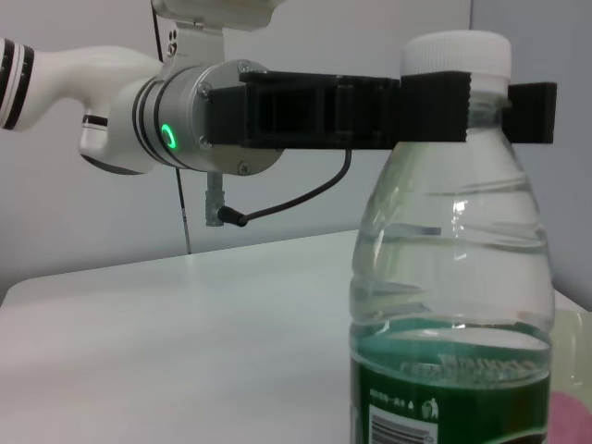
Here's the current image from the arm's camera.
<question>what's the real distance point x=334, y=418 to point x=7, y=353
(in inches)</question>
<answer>13.0 in.</answer>
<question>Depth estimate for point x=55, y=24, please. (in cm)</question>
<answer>62.1 cm.</answer>
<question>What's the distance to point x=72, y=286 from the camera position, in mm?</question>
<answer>677 mm.</answer>
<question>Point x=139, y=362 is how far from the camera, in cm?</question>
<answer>52.5 cm.</answer>
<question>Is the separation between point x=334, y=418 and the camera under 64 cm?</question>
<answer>Yep.</answer>
